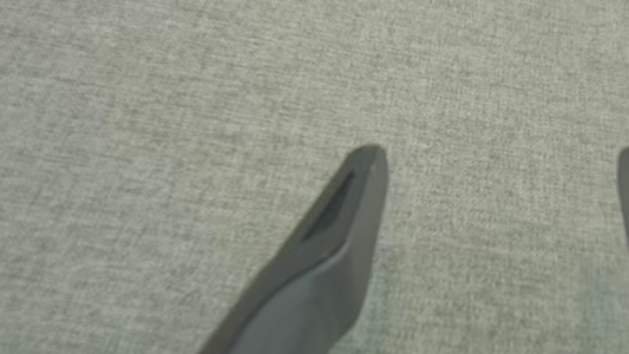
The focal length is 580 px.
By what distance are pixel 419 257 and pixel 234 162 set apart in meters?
0.048

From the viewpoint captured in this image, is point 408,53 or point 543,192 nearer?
point 543,192

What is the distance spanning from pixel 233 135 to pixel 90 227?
34 mm

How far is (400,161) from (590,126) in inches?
2.02

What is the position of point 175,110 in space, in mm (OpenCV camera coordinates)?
(-32, -16, 150)

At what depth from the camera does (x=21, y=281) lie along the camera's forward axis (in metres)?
0.133

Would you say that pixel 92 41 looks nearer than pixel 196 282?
No

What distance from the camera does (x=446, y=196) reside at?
0.132m

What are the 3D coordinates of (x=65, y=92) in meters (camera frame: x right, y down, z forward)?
(-0.057, -0.020, 0.154)

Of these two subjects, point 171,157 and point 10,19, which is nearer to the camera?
point 171,157

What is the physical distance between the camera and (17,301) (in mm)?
131

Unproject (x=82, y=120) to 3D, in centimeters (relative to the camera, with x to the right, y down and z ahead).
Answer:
(-5.1, -1.3, 15.0)

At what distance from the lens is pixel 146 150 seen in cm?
14.5

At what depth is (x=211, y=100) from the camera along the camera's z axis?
0.494 ft

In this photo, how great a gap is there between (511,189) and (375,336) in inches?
1.80

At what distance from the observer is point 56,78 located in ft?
0.514

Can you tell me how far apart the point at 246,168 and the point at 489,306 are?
2.47 inches

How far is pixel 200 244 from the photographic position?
132mm

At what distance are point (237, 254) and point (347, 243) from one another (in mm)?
50

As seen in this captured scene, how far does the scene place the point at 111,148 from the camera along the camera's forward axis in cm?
14.6

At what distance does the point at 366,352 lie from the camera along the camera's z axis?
0.388 ft
